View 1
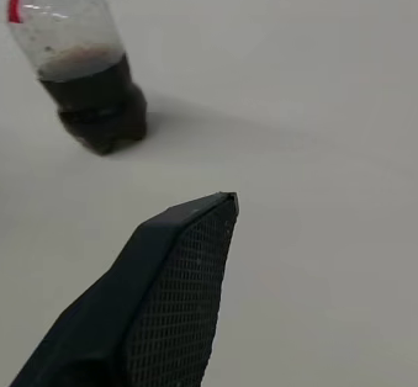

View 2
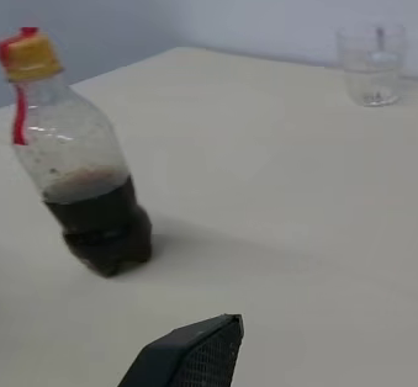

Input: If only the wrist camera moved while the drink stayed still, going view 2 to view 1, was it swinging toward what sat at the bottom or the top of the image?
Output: the bottom
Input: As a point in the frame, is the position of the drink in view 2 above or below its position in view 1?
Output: below
